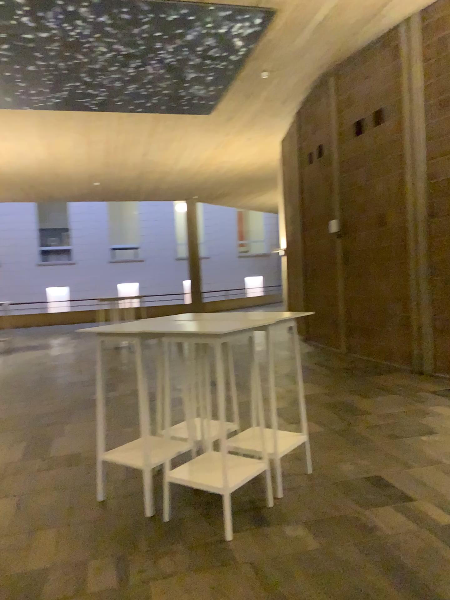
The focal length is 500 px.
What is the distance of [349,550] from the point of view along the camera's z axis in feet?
8.51

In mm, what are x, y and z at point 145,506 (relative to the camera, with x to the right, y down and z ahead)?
(-502, 1358, 3178)

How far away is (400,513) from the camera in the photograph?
295cm

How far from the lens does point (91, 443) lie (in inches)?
176

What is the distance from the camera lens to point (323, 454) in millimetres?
4004

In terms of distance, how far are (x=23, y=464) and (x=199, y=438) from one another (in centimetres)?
157

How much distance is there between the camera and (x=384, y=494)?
10.5 feet

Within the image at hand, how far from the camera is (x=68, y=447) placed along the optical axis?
14.4 ft

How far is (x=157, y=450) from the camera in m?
3.39

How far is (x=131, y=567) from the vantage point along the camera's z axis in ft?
8.39

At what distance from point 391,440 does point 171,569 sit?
2355 mm

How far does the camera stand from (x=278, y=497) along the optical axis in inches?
128

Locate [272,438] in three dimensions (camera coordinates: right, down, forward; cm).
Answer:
(33, 101, 346)

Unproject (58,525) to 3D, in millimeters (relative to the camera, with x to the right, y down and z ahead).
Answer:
(-1015, 1421, 3057)
